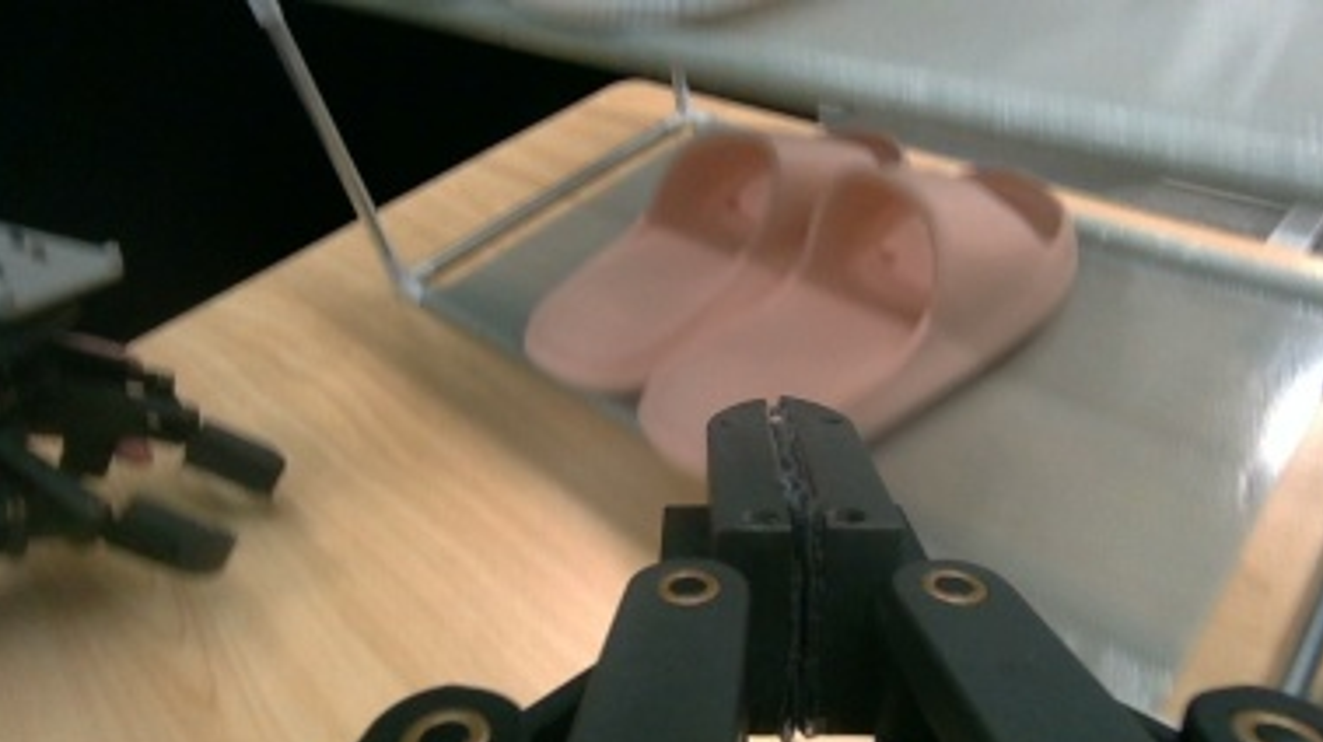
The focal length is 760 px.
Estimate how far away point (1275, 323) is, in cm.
35.2
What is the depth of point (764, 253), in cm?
38.7
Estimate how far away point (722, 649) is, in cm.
6.3
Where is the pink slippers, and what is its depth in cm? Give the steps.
Location: (810, 292)
Opposite edges: (659, 450), (919, 171)
Size in pixels = sqrt((919 - 659)^2 + (450 - 171)^2) = 381 px
True size ≈ 17.3 cm
Depth = focal length * true size / size in pixels = 760 * 17.3 / 381 = 34.5 cm
